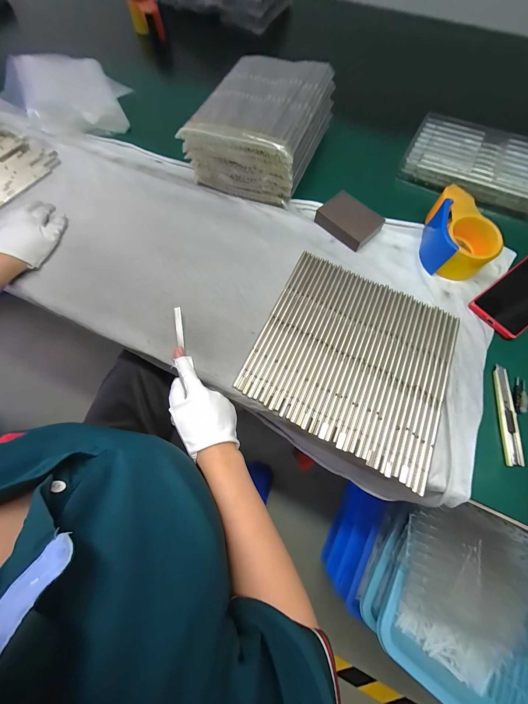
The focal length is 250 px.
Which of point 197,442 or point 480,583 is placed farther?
point 480,583

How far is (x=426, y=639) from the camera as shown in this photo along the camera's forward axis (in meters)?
0.500

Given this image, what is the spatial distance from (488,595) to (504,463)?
0.388m

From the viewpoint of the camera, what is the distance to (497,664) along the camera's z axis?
1.524 feet

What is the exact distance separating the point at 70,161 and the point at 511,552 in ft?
3.858

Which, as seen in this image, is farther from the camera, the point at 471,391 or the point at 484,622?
the point at 484,622

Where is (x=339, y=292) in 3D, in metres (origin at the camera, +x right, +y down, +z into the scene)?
(0.119, -0.093, 0.398)

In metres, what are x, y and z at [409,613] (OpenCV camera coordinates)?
(0.299, 0.537, 0.520)

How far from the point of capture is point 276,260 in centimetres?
42.4

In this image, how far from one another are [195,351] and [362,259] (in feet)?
1.034

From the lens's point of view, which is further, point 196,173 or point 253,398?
point 196,173

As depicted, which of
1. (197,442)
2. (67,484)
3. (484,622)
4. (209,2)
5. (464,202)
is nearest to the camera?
(67,484)

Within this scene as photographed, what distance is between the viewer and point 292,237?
17.20 inches

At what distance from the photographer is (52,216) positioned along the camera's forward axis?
0.425 metres

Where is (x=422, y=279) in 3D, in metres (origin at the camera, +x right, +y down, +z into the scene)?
(0.255, -0.117, 0.408)

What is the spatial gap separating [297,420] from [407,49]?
0.899m

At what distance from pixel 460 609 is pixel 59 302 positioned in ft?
2.880

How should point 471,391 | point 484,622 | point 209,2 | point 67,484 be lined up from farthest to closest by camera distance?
point 209,2, point 484,622, point 471,391, point 67,484

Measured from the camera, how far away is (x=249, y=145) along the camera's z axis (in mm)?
377

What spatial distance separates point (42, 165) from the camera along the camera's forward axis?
481 millimetres

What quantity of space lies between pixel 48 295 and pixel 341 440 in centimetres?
47.5

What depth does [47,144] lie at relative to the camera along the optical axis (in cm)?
50.1

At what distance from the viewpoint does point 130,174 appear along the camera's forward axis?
0.503m
